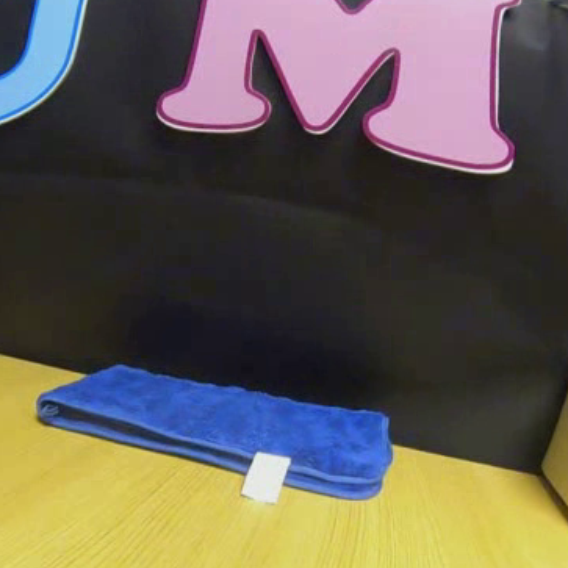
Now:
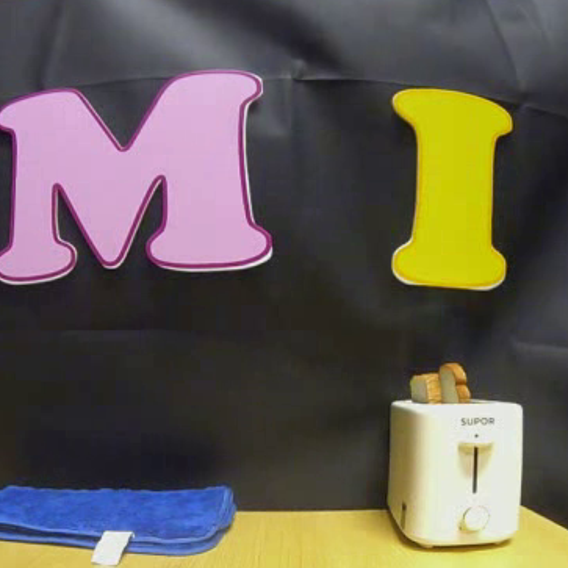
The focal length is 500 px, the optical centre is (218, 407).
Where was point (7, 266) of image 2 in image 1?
[175, 108]
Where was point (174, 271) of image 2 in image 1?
[391, 155]
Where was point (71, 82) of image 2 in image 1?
out of view
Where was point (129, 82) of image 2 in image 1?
out of view
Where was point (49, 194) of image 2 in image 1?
[246, 40]
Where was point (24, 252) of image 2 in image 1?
[201, 96]
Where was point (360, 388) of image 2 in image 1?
[546, 339]
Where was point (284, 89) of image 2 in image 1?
[540, 9]
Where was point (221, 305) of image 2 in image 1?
[430, 210]
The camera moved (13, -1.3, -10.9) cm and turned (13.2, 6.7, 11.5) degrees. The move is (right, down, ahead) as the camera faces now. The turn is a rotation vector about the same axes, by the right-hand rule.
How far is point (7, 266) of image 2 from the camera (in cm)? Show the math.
Same point in image 1: (175, 108)
Lens distortion: too large to triangulate
Depth ≈ 64.1 cm
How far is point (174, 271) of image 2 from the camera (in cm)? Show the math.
Same point in image 1: (391, 155)
Lens distortion: too large to triangulate
Depth ≈ 62.9 cm
